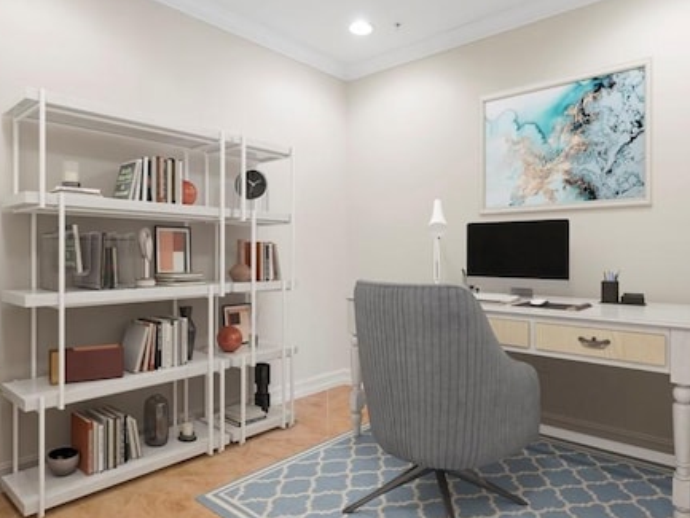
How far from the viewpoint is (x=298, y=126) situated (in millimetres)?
3617

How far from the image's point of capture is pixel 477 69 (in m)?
3.21

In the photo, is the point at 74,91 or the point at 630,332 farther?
the point at 74,91

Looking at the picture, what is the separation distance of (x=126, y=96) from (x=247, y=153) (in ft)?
2.35

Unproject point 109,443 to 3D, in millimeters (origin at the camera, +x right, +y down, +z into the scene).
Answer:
(-1058, 830, 2342)

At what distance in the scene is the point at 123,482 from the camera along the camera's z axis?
2.35 meters

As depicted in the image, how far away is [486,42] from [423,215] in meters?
1.18

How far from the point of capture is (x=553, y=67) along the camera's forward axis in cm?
287

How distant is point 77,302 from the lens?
2163 mm

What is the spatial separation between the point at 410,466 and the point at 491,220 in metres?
1.54

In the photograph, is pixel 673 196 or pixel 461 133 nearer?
pixel 673 196

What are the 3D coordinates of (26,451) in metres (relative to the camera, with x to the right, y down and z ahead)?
(-1.47, 0.89, 2.41)

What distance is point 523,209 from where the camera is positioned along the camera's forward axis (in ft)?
9.82

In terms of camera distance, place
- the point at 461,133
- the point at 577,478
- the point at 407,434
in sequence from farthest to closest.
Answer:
1. the point at 461,133
2. the point at 577,478
3. the point at 407,434

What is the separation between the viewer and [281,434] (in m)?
2.95

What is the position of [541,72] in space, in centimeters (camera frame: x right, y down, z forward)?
(115, -109, 292)

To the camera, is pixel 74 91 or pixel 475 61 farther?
pixel 475 61

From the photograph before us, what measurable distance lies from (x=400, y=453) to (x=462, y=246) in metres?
1.71

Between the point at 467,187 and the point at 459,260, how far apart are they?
479mm

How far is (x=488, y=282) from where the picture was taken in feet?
9.99

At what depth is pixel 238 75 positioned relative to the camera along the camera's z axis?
3.24m

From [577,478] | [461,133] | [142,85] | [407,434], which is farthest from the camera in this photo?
[461,133]

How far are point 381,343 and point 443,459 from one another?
1.50ft
